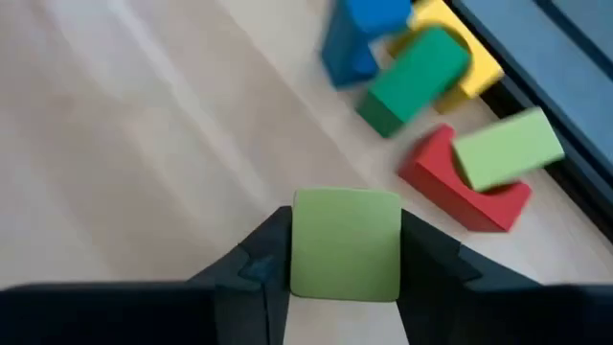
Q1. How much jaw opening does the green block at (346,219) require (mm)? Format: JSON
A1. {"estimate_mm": 29}

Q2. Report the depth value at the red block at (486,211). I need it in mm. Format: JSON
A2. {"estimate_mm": 160}

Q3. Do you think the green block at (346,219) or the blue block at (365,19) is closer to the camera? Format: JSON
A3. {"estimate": "green block"}

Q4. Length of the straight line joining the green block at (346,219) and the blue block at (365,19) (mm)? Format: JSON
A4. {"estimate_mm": 103}

